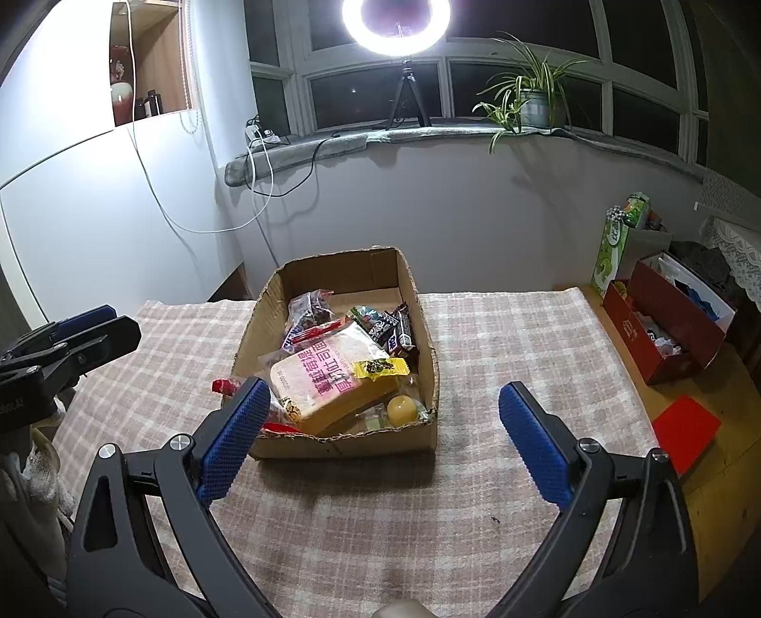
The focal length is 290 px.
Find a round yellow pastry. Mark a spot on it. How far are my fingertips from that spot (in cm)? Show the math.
Where the fingertips would meet: pixel (384, 380), depth ≈ 12.9 cm
Round yellow pastry: pixel (403, 410), depth ≈ 22.4 cm
Ahead = object depth − fingertip depth = 22.4 − 12.9 = 9.5 cm
Right of the fingertips ≈ 1.6 cm
Down from the fingertips ≈ 5.3 cm
Distance = √(ahead² + right² + down²) = √(9.5² + 1.6² + 5.3²) = 11.0 cm
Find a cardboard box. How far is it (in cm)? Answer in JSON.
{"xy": [374, 277], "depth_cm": 39.5}
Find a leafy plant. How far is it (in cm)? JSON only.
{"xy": [542, 78], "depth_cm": 45.0}
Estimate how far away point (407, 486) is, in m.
0.189
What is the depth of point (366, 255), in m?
0.378
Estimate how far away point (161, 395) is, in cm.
28.0
